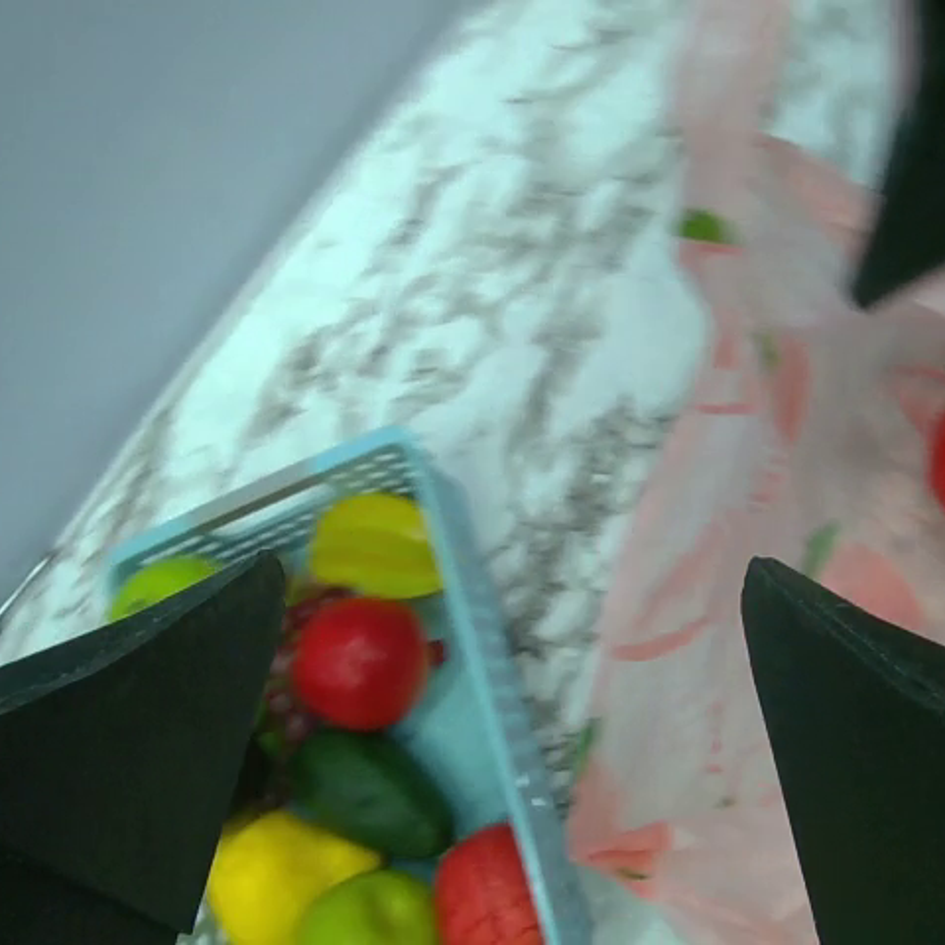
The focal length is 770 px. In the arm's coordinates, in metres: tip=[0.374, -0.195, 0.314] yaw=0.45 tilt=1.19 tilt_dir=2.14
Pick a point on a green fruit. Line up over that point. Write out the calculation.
Green fruit: at (361, 786)
Going straight down, the gripper lands at: (686, 670)
Error right in the picture ≈ -0.166 m
Error up in the picture ≈ -0.060 m
Picture right, in the arm's axes = (cos(yaw), sin(yaw)) = (cos(0.45), sin(0.45)) = (0.900, 0.435)
Picture up, in the arm's axes = (-sin(yaw), cos(yaw)) = (-0.435, 0.900)
Move = error right × picture right + error up × picture up = -0.166 × (0.900, 0.435) + (-0.060) × (-0.435, 0.900) = (-0.123, -0.126) m
Target = tip + move = (0.374, -0.195) + (-0.123, -0.126) = (0.251, -0.321) m
Distance to move = √((-0.123)² + (-0.126)²) = 0.176 m
Lined up before the move (within 0.02 m)? 0.176 ≥ 0.02, so no
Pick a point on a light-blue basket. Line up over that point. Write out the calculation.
Light-blue basket: at (469, 729)
Going straight down, the gripper lands at: (686, 670)
Error right in the picture ≈ -0.127 m
Error up in the picture ≈ -0.031 m
Picture right, in the arm's axes = (cos(yaw), sin(yaw)) = (cos(0.45), sin(0.45)) = (0.900, 0.435)
Picture up, in the arm's axes = (-sin(yaw), cos(yaw)) = (-0.435, 0.900)
Move = error right × picture right + error up × picture up = -0.127 × (0.900, 0.435) + (-0.031) × (-0.435, 0.900) = (-0.101, -0.083) m
Target = tip + move = (0.374, -0.195) + (-0.101, -0.083) = (0.273, -0.278) m
Distance to move = √((-0.101)² + (-0.083)²) = 0.131 m
Lined up before the move (within 0.02 m)? 0.131 ≥ 0.02, so no
